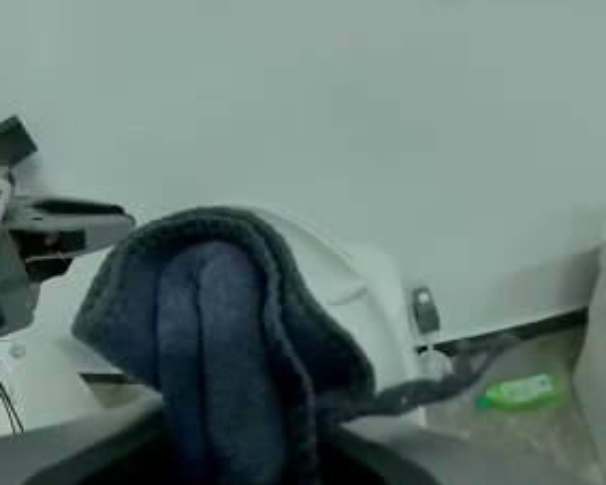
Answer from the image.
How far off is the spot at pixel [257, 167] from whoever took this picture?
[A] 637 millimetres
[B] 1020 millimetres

[A]

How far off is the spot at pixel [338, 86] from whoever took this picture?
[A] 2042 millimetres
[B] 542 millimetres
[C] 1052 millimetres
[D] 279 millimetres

[B]

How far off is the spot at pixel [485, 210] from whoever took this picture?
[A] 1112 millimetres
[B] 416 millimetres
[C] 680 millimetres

[C]

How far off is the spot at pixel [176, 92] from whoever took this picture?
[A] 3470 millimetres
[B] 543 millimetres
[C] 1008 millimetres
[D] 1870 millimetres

[B]

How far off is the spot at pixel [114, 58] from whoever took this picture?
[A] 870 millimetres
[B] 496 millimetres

[B]

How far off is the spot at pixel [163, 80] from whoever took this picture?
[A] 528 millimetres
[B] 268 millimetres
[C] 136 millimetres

[A]

